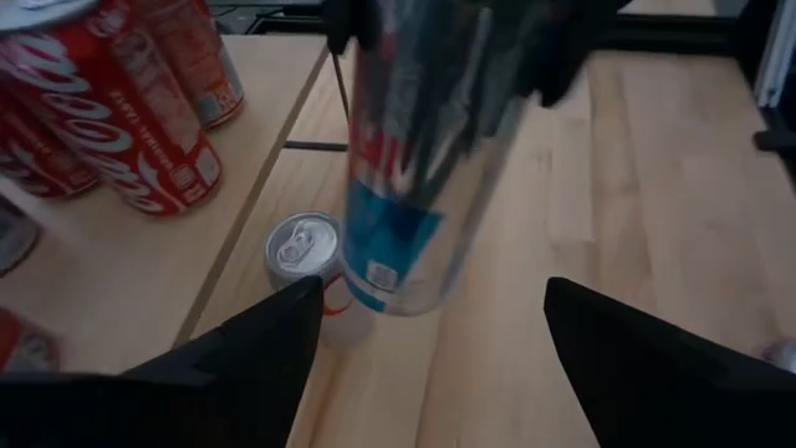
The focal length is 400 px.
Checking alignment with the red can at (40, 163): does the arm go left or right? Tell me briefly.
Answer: Pretty sure it's left.
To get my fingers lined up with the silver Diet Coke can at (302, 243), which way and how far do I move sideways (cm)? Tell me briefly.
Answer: 7.6 cm to the left to line up with the silver Diet Coke can at (302, 243).
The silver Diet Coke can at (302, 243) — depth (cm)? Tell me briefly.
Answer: Close to 27.0 cm.
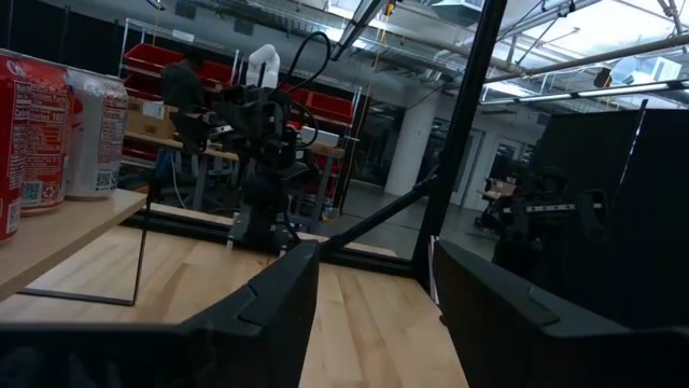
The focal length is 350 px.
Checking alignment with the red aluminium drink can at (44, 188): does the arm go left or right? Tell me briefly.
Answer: Pretty sure it's left.
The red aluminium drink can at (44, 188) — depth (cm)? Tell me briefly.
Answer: Close to 28.0 cm.
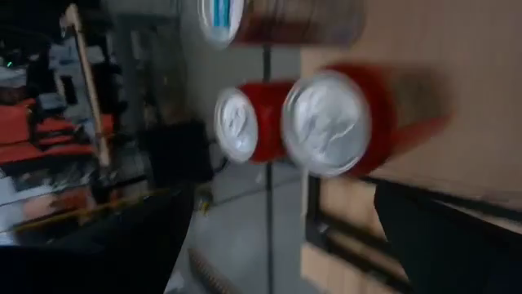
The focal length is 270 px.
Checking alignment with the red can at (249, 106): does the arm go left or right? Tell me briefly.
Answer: Pretty sure it's left.
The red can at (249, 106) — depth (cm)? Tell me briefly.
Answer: Close to 17.1 cm.
